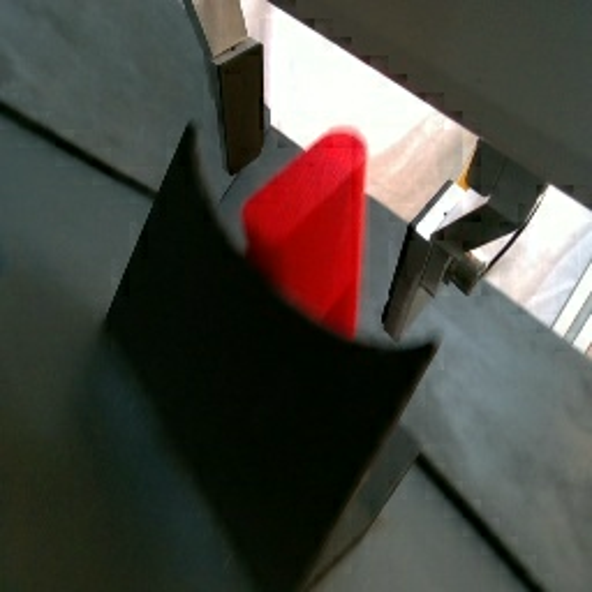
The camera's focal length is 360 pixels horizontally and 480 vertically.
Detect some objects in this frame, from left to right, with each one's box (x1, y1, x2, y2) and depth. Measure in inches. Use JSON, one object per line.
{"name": "black curved holder", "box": [106, 127, 435, 592], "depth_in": 4.4}
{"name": "red plastic block", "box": [243, 132, 365, 338], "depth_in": 4.8}

